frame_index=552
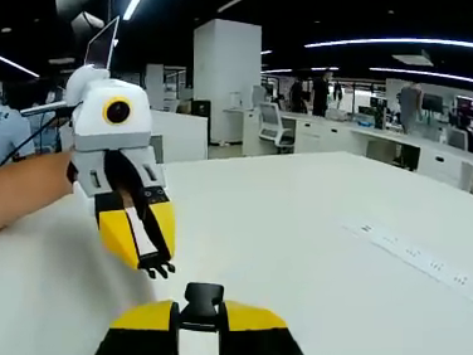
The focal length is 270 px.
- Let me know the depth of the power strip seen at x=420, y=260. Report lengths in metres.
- Roughly 0.276 m.
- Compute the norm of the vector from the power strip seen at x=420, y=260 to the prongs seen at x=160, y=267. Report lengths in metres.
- It comes to 0.321 m.
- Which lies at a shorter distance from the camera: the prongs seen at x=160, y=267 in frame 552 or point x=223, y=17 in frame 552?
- Closer: the prongs seen at x=160, y=267 in frame 552
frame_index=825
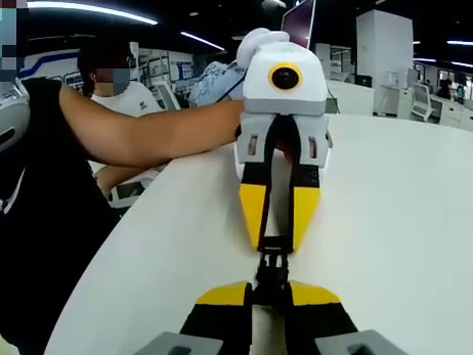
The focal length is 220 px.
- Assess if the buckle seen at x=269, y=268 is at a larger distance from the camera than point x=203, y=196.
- No.
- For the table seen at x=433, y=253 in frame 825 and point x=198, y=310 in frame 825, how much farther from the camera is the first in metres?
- Depth difference is 0.033 m.
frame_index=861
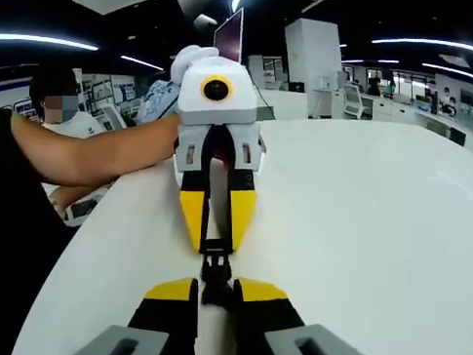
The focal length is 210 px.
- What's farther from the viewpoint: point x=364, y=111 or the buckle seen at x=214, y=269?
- Probably point x=364, y=111.
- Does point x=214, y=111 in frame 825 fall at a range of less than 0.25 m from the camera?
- No.
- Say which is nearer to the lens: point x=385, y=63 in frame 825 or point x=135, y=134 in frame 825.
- Point x=135, y=134 in frame 825, by the look of it.
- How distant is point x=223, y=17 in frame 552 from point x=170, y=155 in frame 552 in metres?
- ~3.765 m
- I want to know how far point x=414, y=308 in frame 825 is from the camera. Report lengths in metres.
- Its depth is about 0.081 m.
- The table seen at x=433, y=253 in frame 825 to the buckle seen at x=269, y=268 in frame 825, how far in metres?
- Roughly 0.139 m in a straight line.
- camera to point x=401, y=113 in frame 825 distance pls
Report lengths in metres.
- Its depth is about 2.807 m.
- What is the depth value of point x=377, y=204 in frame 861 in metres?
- Its depth is about 0.193 m.
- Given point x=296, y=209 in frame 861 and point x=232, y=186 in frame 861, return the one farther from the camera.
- That's point x=296, y=209 in frame 861.
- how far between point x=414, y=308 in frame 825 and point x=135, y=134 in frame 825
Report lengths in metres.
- It's about 0.407 m.
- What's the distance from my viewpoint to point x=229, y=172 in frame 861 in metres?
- The depth is 0.185 m.
